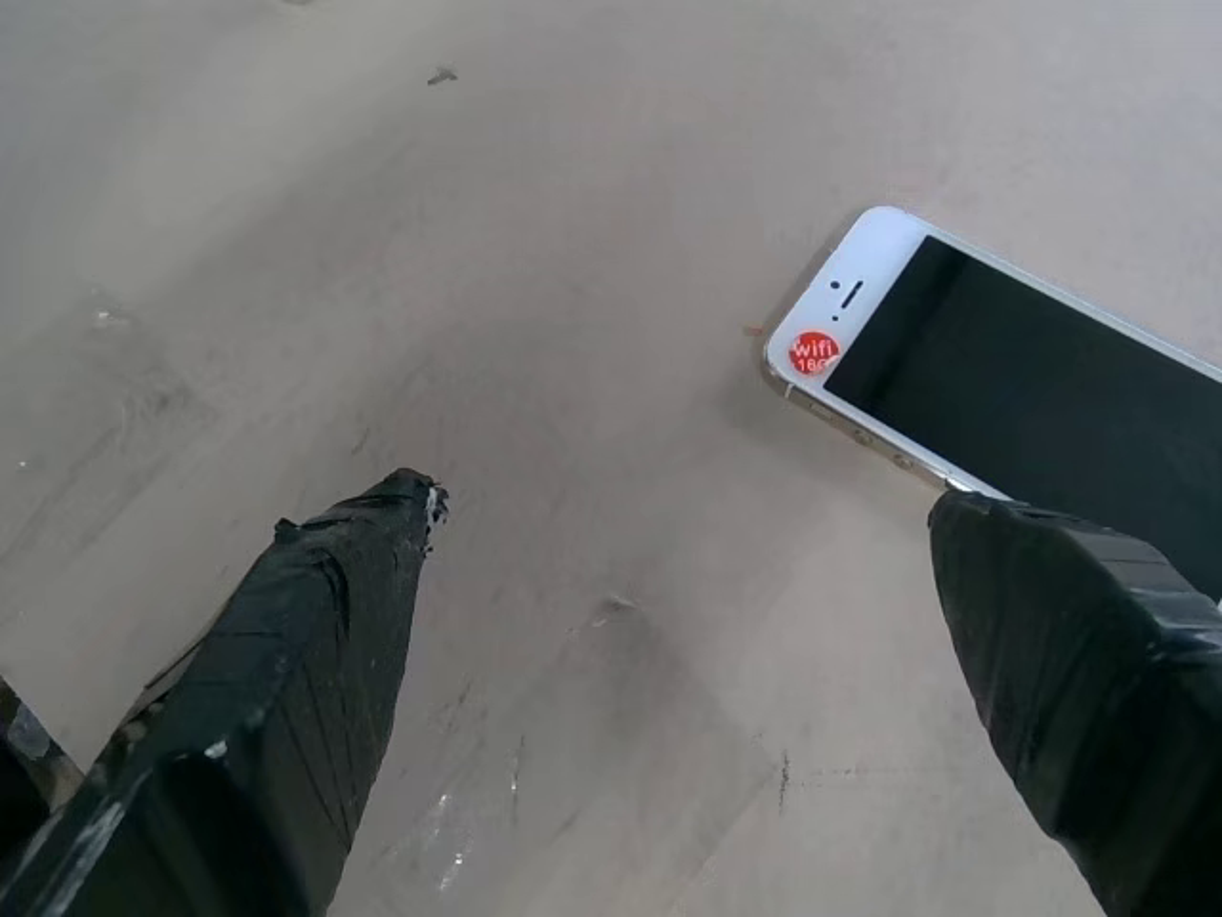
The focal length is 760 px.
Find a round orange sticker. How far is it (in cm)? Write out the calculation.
Pixel: (812, 352)
Edge pixels: (796, 368), (828, 336)
Size in pixels = √((828 − 796)² + (368 − 336)²) = 45 px
Real size ≈ 1.0 cm
Depth = focal length × real size ÷ size in pixels = 760 × 1.0 ÷ 45 = 16.9 cm
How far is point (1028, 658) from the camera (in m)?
0.077
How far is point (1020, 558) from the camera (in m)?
0.079
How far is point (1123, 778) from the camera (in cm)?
6.5
